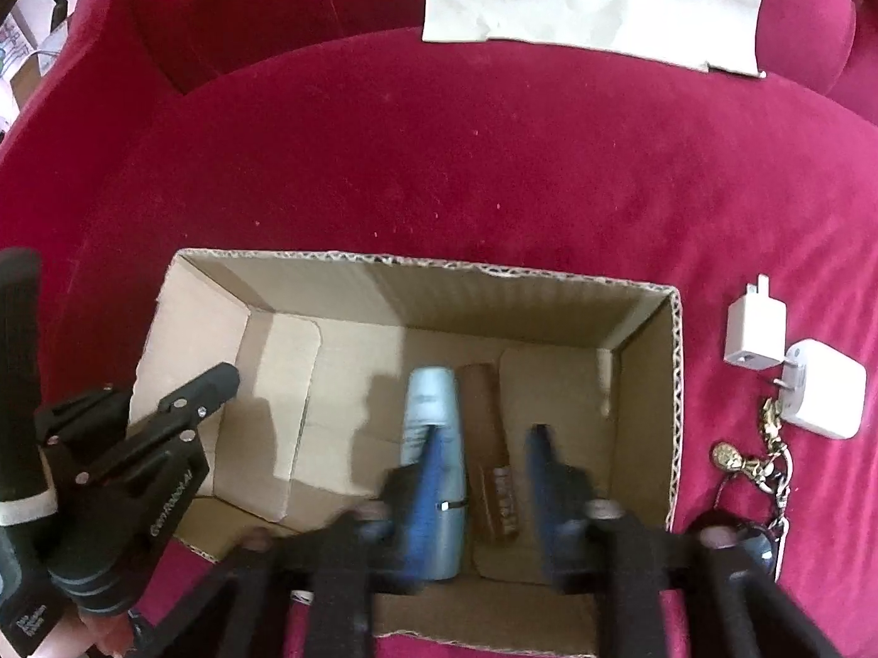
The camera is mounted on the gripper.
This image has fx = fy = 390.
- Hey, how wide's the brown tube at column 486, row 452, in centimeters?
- 1.7 cm
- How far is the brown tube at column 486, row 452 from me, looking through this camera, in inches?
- 5.9 in
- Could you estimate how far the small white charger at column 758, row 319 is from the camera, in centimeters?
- 15.2 cm
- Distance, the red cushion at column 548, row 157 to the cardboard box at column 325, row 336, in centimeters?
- 15.9 cm
